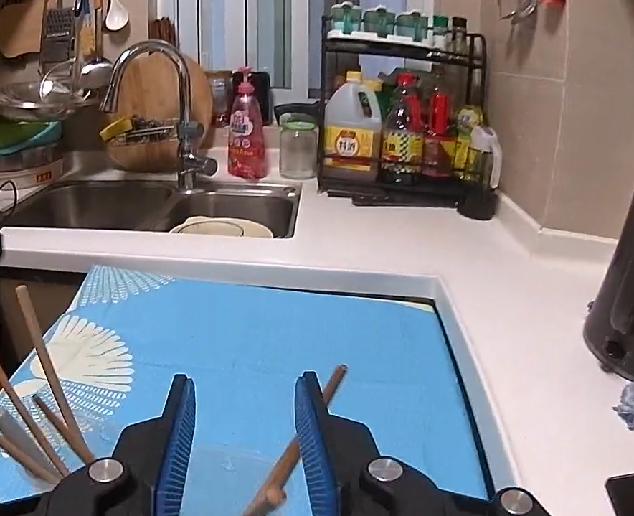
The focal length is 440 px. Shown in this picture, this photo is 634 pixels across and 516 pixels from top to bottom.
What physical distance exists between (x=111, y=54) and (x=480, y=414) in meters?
1.20

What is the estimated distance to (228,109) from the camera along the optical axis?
1.10m

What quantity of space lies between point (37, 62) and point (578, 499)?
1.51m

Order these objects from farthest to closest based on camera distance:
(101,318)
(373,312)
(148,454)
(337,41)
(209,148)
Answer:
(209,148), (337,41), (373,312), (101,318), (148,454)

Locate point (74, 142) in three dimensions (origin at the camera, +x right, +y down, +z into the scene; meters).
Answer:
(-0.691, -0.350, 1.117)

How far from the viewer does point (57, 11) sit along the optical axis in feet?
3.16

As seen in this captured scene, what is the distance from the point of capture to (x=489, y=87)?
96.4 cm

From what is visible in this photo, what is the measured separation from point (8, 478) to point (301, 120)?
3.389ft

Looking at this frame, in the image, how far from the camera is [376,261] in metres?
0.69

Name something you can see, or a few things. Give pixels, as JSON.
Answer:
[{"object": "brown wooden chopstick", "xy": [286, 457]}]

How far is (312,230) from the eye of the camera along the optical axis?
79.3 centimetres

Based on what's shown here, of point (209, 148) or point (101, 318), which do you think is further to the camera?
point (209, 148)

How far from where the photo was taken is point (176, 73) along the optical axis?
39.75 inches

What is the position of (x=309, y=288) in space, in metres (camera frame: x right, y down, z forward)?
(-0.011, 0.045, 0.665)

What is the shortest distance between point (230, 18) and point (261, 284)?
0.87 metres

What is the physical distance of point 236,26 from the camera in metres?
1.12

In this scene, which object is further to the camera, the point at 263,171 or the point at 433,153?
the point at 263,171

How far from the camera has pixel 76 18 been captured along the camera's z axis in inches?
38.51
